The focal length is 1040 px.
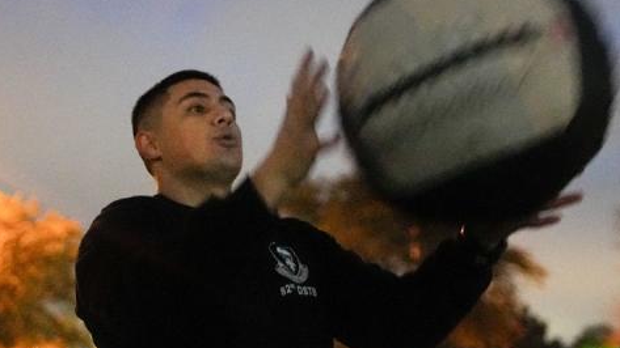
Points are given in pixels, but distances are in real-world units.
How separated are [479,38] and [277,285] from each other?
0.85m

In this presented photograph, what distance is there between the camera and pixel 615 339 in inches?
1541

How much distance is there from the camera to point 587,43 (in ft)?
8.90

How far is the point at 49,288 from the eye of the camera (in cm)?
3164

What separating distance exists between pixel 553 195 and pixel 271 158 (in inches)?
31.8

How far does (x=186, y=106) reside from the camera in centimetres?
277

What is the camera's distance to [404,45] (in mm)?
2838

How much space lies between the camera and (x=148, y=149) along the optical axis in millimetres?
2906

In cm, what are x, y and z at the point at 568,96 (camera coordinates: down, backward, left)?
(-20, -268, -67)

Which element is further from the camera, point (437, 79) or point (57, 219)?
point (57, 219)

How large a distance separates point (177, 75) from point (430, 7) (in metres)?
0.73

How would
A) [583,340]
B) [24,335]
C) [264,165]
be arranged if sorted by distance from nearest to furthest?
[264,165] → [24,335] → [583,340]

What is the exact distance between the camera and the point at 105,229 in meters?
2.70

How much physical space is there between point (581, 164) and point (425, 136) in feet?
1.38

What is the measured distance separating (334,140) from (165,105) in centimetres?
47

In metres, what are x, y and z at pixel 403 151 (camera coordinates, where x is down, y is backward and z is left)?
(-0.06, -2.81, -0.25)

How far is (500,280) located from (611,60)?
2992cm

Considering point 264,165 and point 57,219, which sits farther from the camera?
point 57,219

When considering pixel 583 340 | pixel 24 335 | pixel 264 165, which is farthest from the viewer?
pixel 583 340

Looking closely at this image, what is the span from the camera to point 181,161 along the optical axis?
9.06 ft

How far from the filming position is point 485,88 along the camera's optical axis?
2.73m

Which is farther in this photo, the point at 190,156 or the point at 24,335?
the point at 24,335

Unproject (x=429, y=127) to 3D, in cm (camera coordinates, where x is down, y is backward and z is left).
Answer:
(-12, -278, -32)
